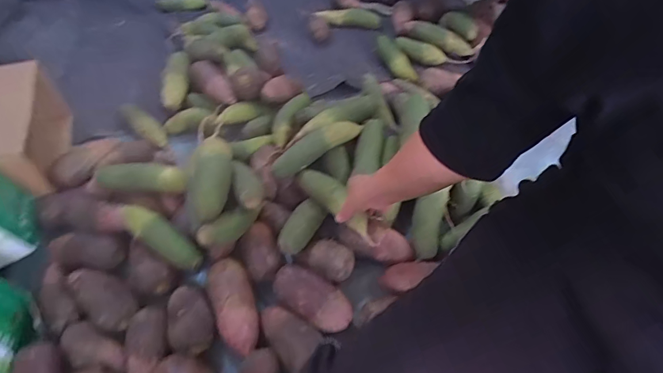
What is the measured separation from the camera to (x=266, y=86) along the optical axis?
97.7 cm

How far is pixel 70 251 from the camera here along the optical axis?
75.1 centimetres

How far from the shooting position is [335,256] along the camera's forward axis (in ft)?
2.32

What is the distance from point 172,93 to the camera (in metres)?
1.07

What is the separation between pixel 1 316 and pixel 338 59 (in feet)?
3.57

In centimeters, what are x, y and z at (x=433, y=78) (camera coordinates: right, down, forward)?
(28.2, -29.8, 109.1)

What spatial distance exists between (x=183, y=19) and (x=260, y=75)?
68.8cm

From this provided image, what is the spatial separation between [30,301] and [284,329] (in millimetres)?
429

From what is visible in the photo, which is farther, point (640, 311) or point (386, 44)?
point (386, 44)

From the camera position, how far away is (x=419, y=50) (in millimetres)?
1195

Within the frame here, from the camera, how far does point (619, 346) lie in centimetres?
30.9

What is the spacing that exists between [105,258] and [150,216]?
0.443ft

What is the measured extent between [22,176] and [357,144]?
2.224 ft

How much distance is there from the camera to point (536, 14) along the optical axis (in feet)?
0.94

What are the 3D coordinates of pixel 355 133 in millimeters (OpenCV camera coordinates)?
(51, -112, 838)

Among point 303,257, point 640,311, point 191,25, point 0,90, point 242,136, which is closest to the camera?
point 640,311

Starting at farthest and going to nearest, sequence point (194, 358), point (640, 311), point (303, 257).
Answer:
point (303, 257)
point (194, 358)
point (640, 311)

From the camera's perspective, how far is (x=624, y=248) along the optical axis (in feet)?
1.02

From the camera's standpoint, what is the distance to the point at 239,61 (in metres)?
1.12

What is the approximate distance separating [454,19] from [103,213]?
3.646 ft

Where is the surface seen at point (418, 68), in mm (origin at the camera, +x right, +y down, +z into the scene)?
(252, -339, 1140)

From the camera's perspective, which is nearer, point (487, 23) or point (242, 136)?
point (242, 136)
